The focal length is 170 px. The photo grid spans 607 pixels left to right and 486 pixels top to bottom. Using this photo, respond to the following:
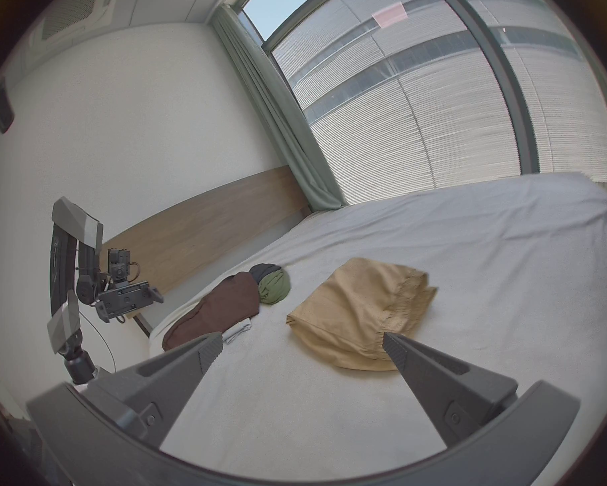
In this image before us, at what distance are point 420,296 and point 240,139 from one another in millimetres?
1449

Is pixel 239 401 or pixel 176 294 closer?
pixel 239 401

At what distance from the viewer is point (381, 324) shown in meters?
0.227

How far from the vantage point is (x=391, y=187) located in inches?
43.54

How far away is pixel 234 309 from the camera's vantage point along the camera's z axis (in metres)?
0.479

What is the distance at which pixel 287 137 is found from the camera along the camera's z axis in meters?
1.200

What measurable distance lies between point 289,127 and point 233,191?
26.14 inches

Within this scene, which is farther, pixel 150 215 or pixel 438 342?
pixel 150 215

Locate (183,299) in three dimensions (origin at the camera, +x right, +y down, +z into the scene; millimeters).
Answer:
(-659, 306, 804)

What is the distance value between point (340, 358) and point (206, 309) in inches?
18.21

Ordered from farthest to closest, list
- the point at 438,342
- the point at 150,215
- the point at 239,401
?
1. the point at 150,215
2. the point at 239,401
3. the point at 438,342

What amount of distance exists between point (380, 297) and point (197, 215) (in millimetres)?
1007

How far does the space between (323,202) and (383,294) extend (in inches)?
44.10

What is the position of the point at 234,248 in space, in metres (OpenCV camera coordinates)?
(-0.429, 0.030, 1.034)

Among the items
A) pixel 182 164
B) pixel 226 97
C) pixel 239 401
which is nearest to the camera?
pixel 239 401

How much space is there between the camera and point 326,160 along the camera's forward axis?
1212 millimetres

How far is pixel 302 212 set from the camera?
1463 mm

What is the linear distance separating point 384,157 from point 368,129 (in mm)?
221

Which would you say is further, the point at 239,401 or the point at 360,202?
the point at 360,202

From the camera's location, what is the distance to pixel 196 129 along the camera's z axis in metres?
0.941

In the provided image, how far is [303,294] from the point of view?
0.476m

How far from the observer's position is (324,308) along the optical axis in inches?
12.77

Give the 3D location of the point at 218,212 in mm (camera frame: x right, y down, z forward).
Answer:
(-520, -189, 991)
